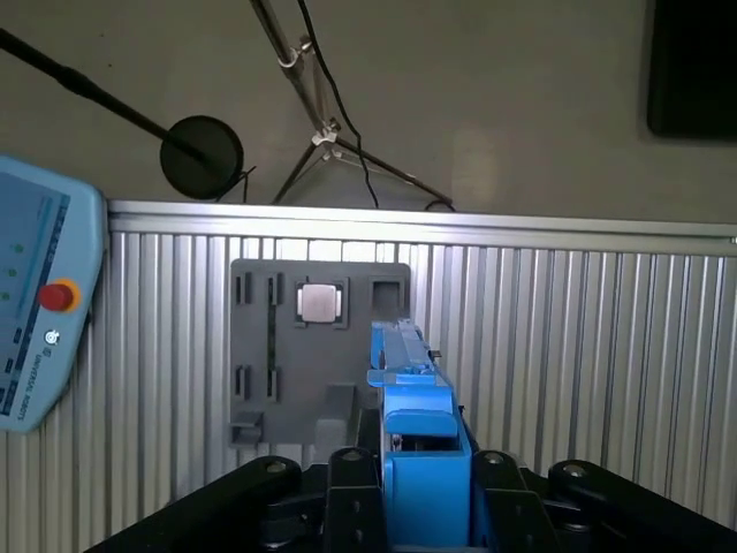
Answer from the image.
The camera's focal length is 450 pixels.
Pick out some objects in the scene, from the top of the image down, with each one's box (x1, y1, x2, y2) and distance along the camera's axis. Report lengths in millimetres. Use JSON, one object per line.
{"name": "metal tripod stand", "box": [251, 0, 453, 209], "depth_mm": 584}
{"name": "black rectangular object", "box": [647, 0, 737, 141], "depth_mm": 1261}
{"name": "black round base stand", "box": [160, 115, 248, 199], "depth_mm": 1296}
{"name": "black rectangular object", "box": [229, 259, 411, 462], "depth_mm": 522}
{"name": "silver square chip", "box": [297, 283, 342, 324], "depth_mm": 507}

